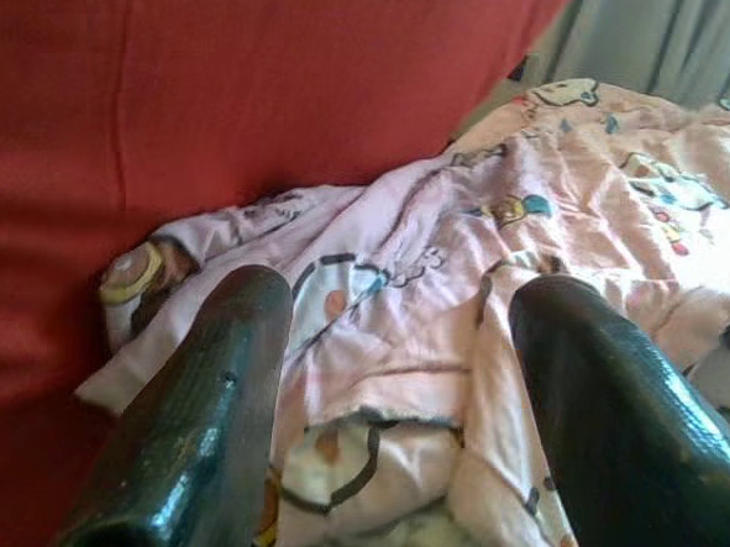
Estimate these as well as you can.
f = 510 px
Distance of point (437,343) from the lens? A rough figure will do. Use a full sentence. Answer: The distance between the camera and point (437,343) comes out to 47 centimeters.
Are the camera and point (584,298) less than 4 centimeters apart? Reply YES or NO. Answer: NO
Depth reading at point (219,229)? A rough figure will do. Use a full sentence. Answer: Relative to the camera, point (219,229) sits at a depth of 49 centimeters.
